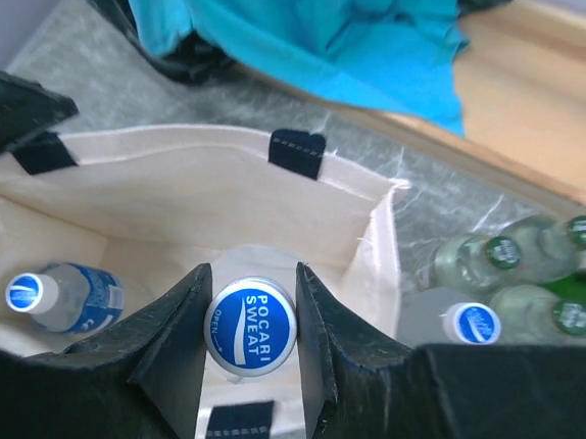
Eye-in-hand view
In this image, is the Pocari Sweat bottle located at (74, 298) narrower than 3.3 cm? No.
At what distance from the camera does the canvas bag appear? 38.4 cm.
